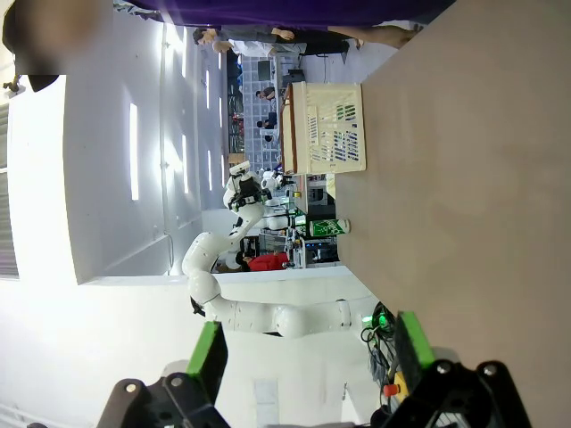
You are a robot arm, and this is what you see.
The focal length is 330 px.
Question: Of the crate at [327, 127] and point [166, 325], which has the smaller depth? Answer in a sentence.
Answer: Measured from the camera, the closer of the crate at [327, 127] and point [166, 325] is the crate at [327, 127].

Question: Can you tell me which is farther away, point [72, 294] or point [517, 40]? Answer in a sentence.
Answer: Of the pair point [72, 294] and point [517, 40], the one farther out is point [72, 294].

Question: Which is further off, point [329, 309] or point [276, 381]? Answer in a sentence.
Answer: From the camera's viewpoint, the farther of point [329, 309] and point [276, 381] is point [276, 381].

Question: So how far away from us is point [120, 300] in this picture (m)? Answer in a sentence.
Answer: Seen from the camera, point [120, 300] lies at a depth of 1.54 m.

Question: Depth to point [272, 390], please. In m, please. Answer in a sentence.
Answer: In this image, the depth of point [272, 390] is roughly 1.50 m.

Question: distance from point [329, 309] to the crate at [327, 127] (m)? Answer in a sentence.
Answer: Between point [329, 309] and the crate at [327, 127], the distance is 0.61 m.

